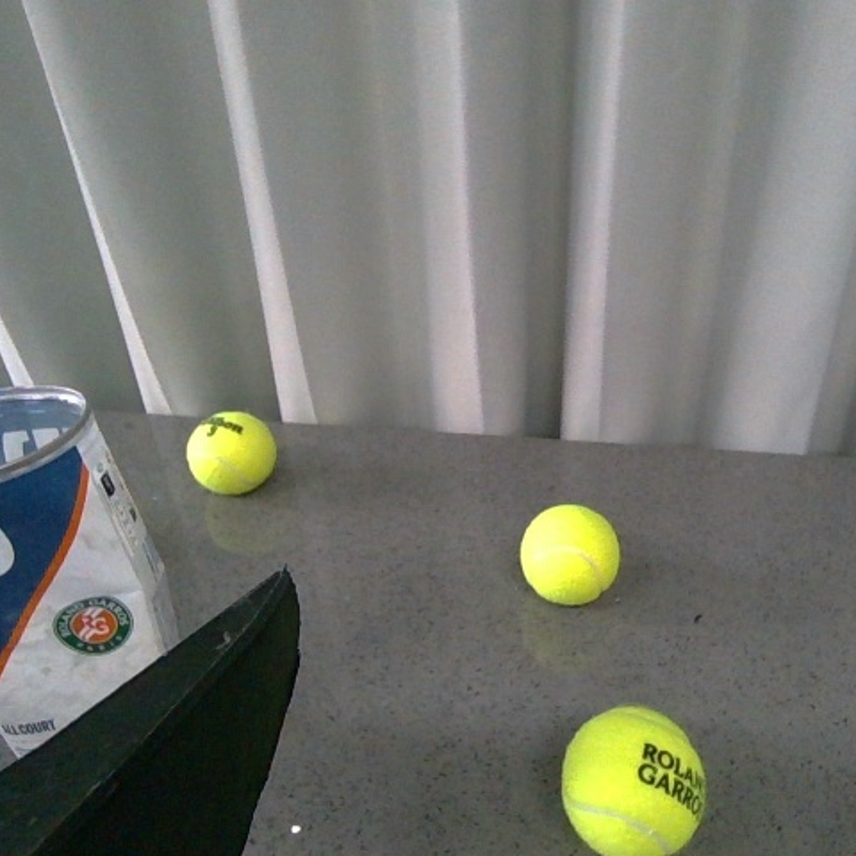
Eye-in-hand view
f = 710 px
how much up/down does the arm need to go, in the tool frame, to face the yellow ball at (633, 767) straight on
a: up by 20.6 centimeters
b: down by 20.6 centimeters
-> b
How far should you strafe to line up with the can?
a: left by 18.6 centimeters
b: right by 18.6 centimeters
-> a
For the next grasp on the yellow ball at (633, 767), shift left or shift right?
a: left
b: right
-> b
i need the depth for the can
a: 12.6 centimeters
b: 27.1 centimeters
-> b
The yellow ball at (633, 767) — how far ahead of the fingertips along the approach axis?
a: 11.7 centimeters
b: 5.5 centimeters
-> a
